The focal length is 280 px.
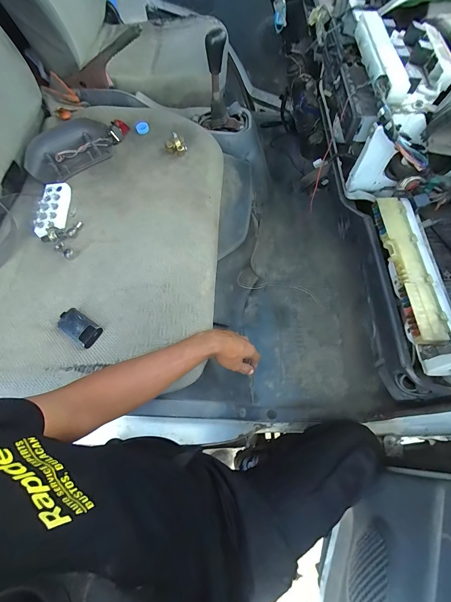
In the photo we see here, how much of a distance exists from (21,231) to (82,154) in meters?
0.266

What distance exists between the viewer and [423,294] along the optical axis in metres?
0.482

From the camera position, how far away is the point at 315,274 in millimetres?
1028

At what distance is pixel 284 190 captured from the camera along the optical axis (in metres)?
1.170

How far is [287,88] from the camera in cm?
121.1

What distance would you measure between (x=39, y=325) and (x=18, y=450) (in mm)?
393

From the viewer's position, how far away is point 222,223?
80.7 cm

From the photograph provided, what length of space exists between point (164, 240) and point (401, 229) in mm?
481

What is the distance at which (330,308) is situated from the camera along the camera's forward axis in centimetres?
96.1

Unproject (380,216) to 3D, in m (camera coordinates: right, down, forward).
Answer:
(0.315, -0.172, 0.579)

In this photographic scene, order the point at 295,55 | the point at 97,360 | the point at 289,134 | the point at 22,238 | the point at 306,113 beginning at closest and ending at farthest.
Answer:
the point at 97,360
the point at 22,238
the point at 295,55
the point at 306,113
the point at 289,134

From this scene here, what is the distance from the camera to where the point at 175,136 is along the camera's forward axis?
73.4cm

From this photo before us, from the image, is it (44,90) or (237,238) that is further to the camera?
(44,90)

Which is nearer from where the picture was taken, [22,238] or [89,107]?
[22,238]

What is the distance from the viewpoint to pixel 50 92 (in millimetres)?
930

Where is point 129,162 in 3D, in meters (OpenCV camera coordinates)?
(-0.260, -0.377, 0.773)

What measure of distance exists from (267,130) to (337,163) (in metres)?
0.829

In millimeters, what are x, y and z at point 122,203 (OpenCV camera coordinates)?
(-256, -240, 705)

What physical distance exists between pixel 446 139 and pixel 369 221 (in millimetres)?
207

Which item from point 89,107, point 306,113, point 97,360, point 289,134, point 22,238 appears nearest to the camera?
point 97,360

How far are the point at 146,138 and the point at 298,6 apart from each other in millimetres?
780

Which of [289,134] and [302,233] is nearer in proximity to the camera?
[302,233]

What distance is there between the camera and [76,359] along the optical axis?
0.533 m
